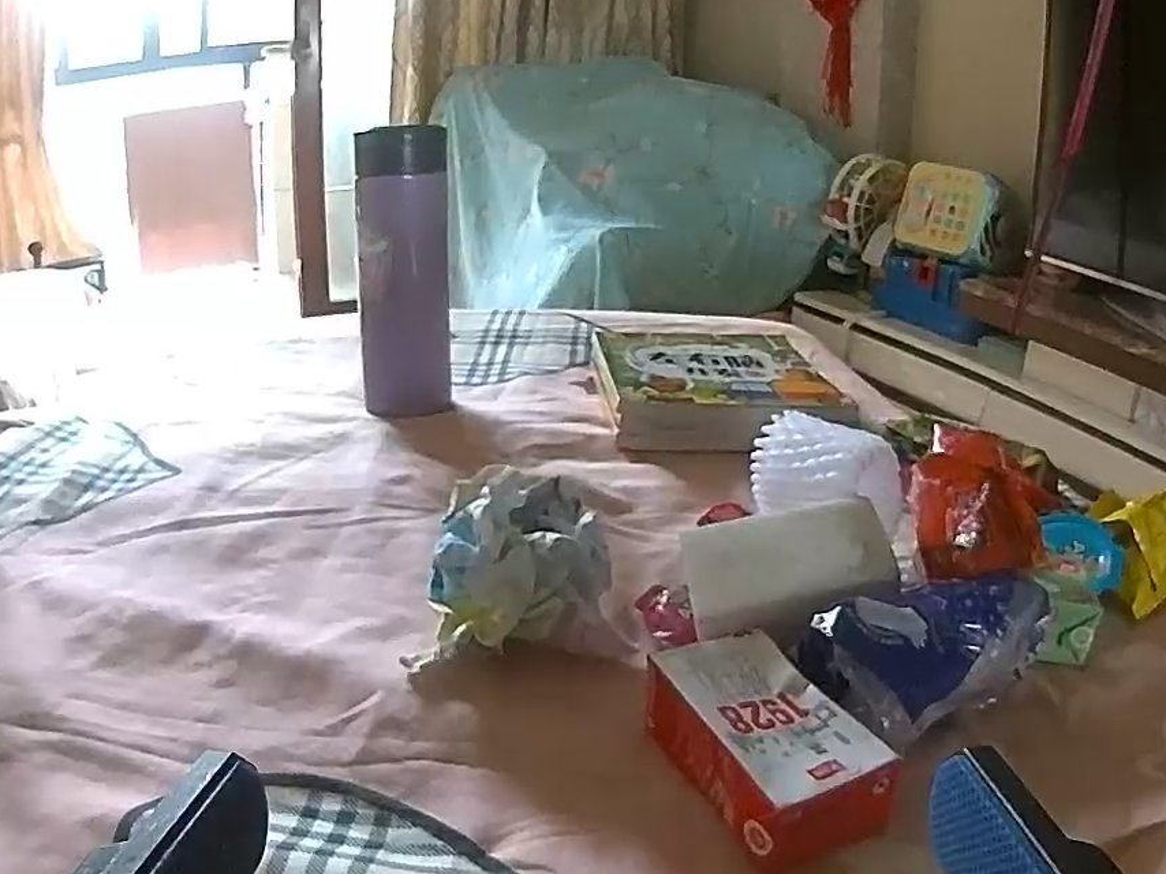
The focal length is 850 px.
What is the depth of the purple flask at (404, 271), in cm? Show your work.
Physical size: about 6.0 cm
Edge pixels: (357, 273), (448, 271)
Apparent size = sqrt((448 - 357)^2 + (273 - 271)^2) = 91 px
Depth = focal length * physical size / apparent size = 850 * 6.0 / 91 = 56.0 cm
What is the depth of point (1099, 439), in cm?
117.1
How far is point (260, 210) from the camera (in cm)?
325.5
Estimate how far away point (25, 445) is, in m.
0.475
